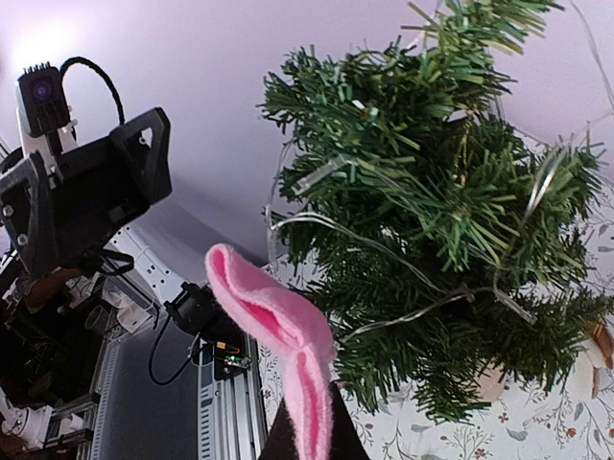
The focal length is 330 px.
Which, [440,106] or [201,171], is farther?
[201,171]

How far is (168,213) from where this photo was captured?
690mm

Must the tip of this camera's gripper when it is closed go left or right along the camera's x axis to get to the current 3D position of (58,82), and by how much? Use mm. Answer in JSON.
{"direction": "left", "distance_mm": 186}

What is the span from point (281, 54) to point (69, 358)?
11.584ft

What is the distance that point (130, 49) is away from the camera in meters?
0.490

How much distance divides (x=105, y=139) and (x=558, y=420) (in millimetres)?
522

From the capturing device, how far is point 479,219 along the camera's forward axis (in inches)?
4.41

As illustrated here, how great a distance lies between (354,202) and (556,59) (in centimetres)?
56.6

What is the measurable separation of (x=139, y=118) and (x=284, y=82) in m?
0.096

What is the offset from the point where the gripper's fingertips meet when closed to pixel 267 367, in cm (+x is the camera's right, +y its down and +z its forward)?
(-7.2, 18.6, 42.8)

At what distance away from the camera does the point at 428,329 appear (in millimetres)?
166

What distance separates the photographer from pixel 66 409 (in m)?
0.676

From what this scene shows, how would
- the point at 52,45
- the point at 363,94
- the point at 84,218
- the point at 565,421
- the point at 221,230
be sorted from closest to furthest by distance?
the point at 363,94 → the point at 84,218 → the point at 565,421 → the point at 52,45 → the point at 221,230

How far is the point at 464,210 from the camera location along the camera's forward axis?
0.111 meters

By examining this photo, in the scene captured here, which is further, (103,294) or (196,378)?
(103,294)

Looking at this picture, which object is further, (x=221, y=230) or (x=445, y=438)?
(x=221, y=230)

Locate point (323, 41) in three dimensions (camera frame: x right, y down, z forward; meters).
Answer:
(0.029, -0.358, 0.558)

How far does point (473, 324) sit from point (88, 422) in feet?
3.031

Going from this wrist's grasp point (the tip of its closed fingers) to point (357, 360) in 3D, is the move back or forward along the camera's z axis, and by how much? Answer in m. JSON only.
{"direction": "forward", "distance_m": 0.070}

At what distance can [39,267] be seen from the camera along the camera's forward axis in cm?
14.7

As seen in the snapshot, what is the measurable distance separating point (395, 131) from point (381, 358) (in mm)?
119

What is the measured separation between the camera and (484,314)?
0.534 ft

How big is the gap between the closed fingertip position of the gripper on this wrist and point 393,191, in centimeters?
8.5

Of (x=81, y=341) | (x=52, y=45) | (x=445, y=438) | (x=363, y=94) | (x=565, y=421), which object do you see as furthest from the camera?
(x=81, y=341)

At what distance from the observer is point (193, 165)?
0.645m

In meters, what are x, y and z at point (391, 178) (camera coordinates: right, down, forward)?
(0.033, -0.020, 0.127)

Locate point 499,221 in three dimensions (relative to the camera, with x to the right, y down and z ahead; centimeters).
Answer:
(7.4, -0.2, 11.2)
